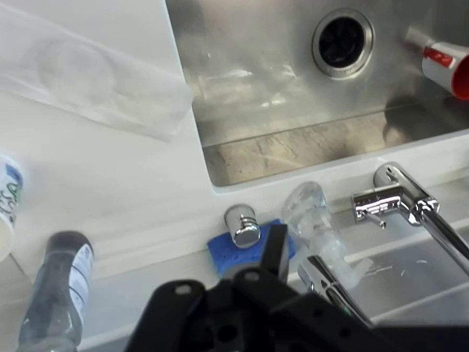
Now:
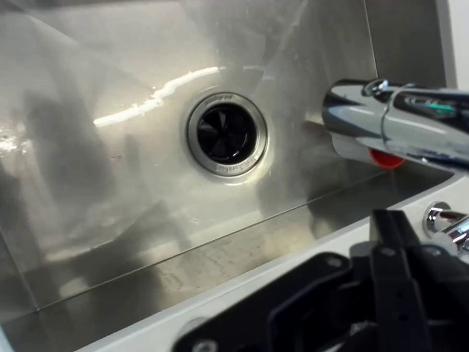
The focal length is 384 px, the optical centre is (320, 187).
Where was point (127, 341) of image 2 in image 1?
[270, 185]
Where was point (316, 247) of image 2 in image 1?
[393, 152]
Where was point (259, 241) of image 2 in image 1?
[349, 135]
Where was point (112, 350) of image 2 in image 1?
[261, 188]
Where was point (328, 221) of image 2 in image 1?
[398, 129]
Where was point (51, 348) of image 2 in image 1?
[222, 177]
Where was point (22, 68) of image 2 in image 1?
out of view
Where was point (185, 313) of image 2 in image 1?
[303, 176]
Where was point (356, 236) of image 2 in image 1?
[422, 150]
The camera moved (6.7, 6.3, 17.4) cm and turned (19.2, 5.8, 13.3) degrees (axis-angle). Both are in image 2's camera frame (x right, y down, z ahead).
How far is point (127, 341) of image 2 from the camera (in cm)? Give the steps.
In image 1: (270, 185)
Lens distortion: small
With the camera's turn undone = (270, 185) rotated by (-19.2, -5.8, -13.3) degrees = (242, 336)
Parallax in x = 242 - 127 = 115 px
Pixels from centre = 242 - 320 = -78 px
Depth = (focal length · move right - pixels from centre · move ahead) / parallax = (384 · 6.7 - (-78) · 17.4) / 115 = (2572.8 - (-1357.2)) / 115 = 3930 / 115 = 34.2 cm
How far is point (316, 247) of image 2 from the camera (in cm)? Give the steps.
In image 1: (393, 152)
Lens distortion: small
With the camera's turn undone = (393, 152) rotated by (-19.2, -5.8, -13.3) degrees = (359, 269)
Parallax in x = 359 - 316 = 43 px
Pixels from centre = 359 - 320 = 39 px
Depth = (focal length · move right - pixels from centre · move ahead) / parallax = (384 · 6.7 - 39 · 17.4) / 43 = (2572.8 - 678.6) / 43 = 1894.2 / 43 = 44.1 cm
